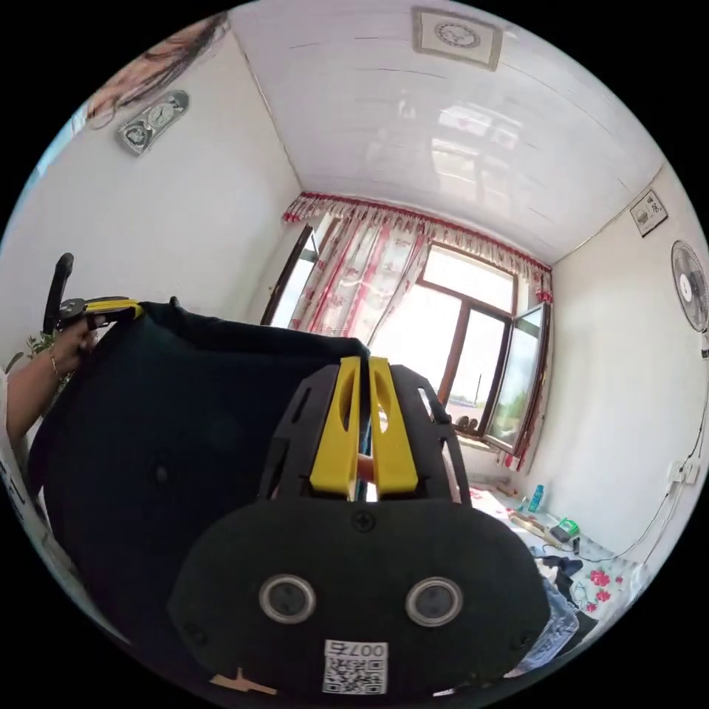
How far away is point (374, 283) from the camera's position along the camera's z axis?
1886 millimetres

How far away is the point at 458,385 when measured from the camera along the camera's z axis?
1.89 m

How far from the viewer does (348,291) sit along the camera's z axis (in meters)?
1.90
